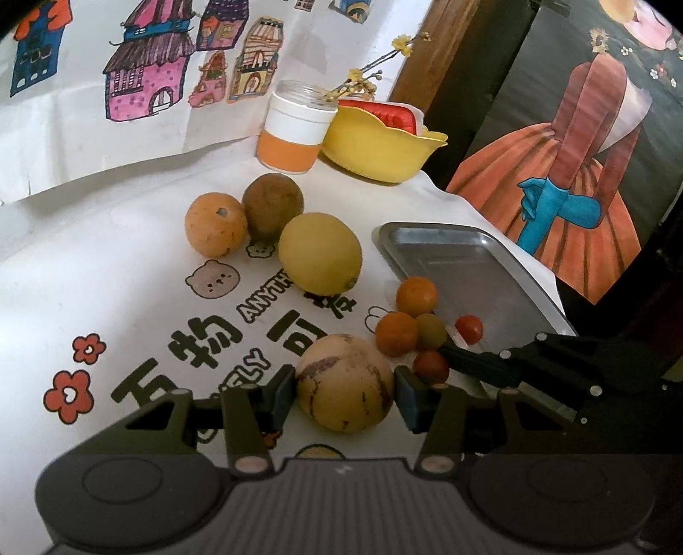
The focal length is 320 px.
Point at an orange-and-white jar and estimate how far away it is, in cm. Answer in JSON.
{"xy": [295, 128], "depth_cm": 32.7}
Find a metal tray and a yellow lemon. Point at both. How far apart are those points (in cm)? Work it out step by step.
Metal tray: at (491, 248), depth ≈ 39.8 cm
Yellow lemon: at (320, 253), depth ≈ 20.1 cm
Offset in the image plane ≈ 22.0 cm
Depth offset = 39.8 - 20.1 = 19.7 cm
Distance = √(offset in the image plane² + depth offset²) = √(22.0² + 19.7²) = 29.5 cm
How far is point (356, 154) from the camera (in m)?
0.400
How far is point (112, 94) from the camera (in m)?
0.147
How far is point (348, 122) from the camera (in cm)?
36.5
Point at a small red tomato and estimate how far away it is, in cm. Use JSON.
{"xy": [468, 329], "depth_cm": 24.3}
